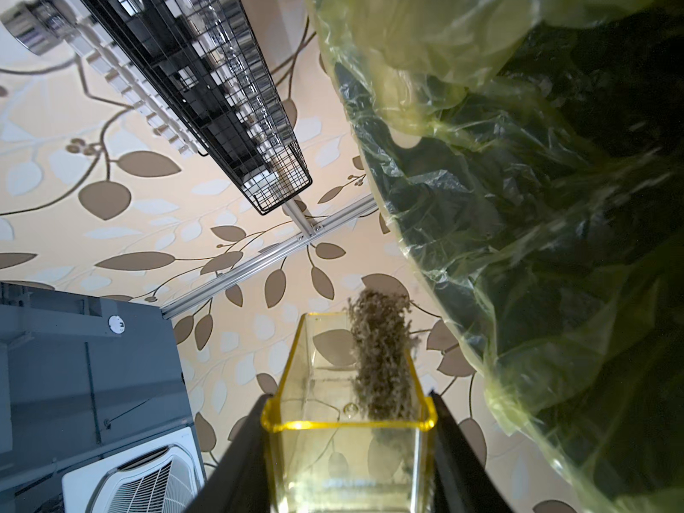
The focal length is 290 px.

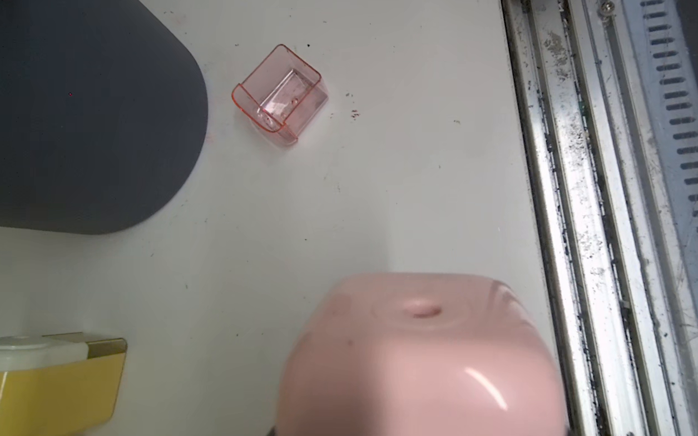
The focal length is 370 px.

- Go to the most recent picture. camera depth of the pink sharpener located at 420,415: 0.060 m
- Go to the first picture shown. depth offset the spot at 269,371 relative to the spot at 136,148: 0.425 m
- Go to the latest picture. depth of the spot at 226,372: 0.318 m
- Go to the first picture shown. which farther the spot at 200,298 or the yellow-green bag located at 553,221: the spot at 200,298
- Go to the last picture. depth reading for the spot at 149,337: 0.344 m
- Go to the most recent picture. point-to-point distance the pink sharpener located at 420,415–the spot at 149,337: 0.337 m
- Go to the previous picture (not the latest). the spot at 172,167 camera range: 0.516 m
